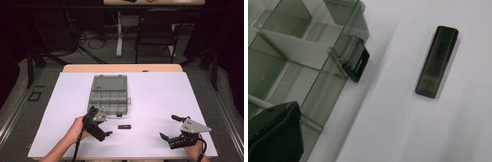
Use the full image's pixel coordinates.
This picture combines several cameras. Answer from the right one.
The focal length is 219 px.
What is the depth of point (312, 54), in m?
0.162
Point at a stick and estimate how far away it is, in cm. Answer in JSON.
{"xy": [437, 60], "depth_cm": 17.0}
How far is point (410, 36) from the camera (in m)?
0.191
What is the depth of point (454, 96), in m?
0.165
